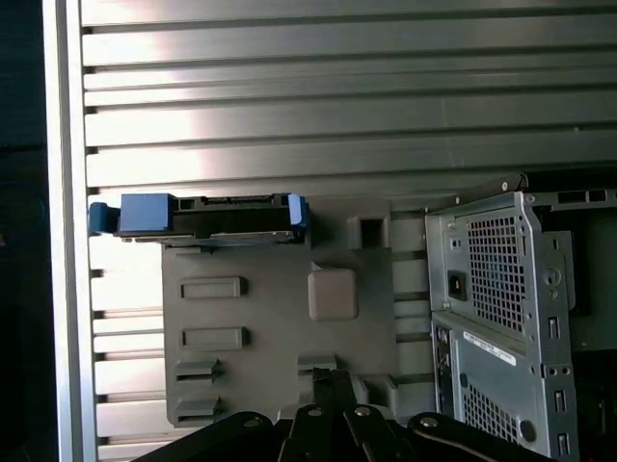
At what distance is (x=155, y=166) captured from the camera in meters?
0.367

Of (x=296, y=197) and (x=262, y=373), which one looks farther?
(x=262, y=373)

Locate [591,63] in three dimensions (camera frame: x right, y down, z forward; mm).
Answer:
(285, -175, 381)

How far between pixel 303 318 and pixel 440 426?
0.260 m

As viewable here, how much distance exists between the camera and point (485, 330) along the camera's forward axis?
0.892 ft

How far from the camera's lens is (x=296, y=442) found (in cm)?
9.1

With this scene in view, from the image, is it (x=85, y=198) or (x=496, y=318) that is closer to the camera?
(x=496, y=318)

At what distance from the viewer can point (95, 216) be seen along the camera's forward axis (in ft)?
0.661

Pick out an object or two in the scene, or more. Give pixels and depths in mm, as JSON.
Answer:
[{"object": "disk", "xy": [207, 217], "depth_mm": 212}, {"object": "fixture plate", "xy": [261, 319], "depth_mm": 357}]

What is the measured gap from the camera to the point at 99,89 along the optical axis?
370 mm

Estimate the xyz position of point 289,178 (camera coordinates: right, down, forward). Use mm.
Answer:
(-19, -55, 369)

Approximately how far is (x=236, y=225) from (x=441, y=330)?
0.721ft

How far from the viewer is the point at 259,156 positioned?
0.369m

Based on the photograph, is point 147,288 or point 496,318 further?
point 147,288

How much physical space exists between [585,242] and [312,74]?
10.81 inches

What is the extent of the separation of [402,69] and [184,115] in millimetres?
219

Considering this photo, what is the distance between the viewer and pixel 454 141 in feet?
1.228

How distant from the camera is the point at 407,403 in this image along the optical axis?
362 mm
